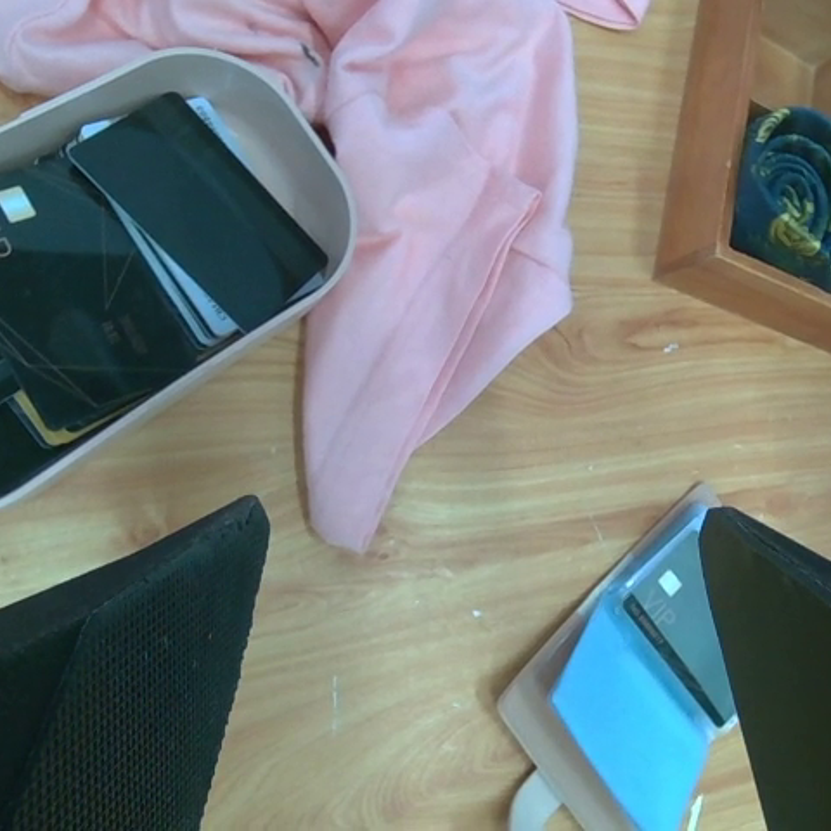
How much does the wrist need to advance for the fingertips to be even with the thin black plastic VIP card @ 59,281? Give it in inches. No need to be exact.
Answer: Approximately 5 inches.
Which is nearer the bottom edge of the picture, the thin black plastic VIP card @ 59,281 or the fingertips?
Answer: The fingertips.
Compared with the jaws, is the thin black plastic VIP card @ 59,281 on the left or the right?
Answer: Left.
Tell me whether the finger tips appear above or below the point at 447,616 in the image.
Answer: Above.
